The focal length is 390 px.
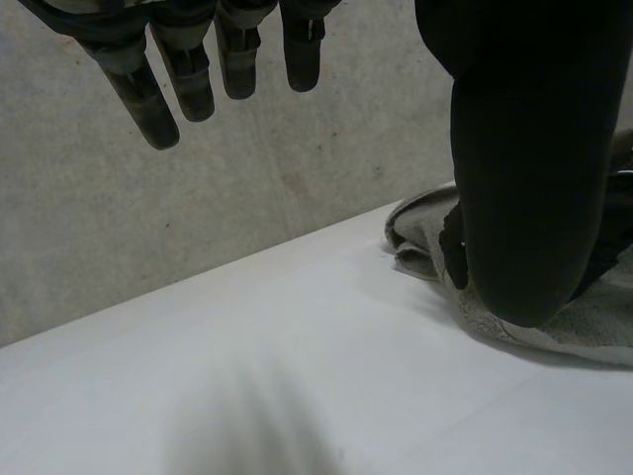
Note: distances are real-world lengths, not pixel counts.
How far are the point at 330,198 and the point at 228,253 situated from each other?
0.225m

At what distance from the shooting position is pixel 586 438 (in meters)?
0.198

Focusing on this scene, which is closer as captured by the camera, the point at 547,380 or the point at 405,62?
the point at 547,380

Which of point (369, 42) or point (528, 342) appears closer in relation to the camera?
point (528, 342)

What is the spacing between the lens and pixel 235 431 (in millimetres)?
271

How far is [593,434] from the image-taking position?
199mm

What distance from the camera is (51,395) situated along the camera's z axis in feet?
1.322

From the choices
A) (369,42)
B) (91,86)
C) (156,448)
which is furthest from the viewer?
(369,42)

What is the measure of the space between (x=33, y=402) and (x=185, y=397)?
20.0 centimetres

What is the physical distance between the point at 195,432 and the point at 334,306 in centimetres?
18.6

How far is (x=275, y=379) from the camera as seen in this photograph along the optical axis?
319mm

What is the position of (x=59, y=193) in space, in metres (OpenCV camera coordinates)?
(-0.401, -0.074, 0.599)

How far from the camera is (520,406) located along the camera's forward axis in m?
0.228

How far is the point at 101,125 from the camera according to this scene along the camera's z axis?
0.604 metres

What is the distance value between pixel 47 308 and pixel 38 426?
32.8cm

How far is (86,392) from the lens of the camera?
38.9cm

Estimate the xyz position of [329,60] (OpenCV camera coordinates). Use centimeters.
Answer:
(2.3, -33.7, 72.4)
